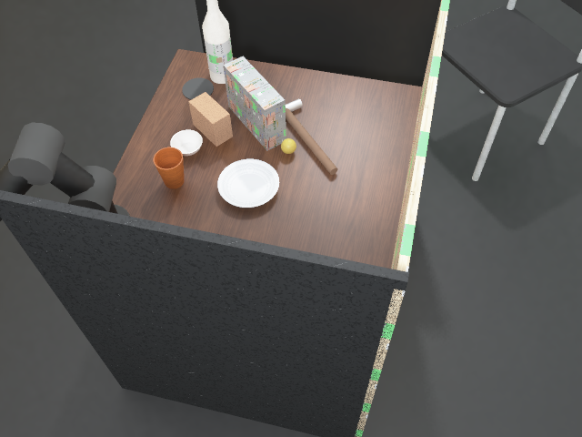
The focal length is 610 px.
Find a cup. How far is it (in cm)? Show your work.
Location: (168, 161)
Opposite edges: (167, 147), (170, 187)
Span in pixels = √((170 - 167)² + (187 - 147)²) = 40 px
True span ≈ 10.6 cm
Distance = focal length · true span / span in pixels = 610 · 10.6 / 40 = 161.7 cm
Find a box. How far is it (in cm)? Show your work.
Location: (255, 103)
Opposite edges: (223, 65), (286, 137)
Span in pixels = √((286 - 223)² + (137 - 65)²) = 96 px
True span ≈ 26.1 cm
Distance = focal length · true span / span in pixels = 610 · 26.1 / 96 = 165.8 cm
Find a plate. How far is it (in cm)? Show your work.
Location: (248, 183)
Opposite edges: (217, 182), (278, 182)
Span in pixels = 278 - 217 = 61 px
True span ≈ 16.3 cm
Distance = focal length · true span / span in pixels = 610 · 16.3 / 61 = 163.0 cm
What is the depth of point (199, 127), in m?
1.743
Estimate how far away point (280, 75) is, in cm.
188.5
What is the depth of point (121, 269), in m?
1.296
